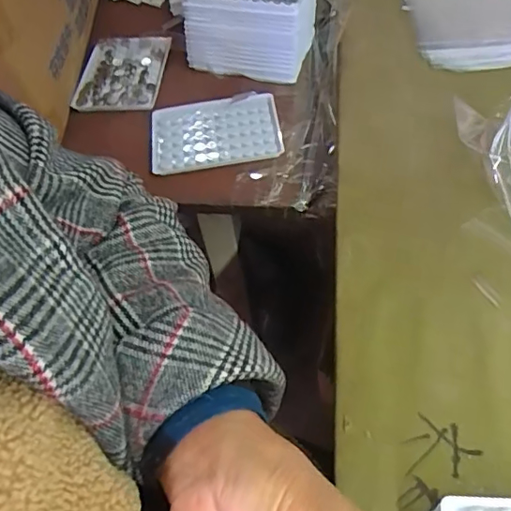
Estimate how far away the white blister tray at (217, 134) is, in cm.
55.3
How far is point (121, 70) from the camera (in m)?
0.61
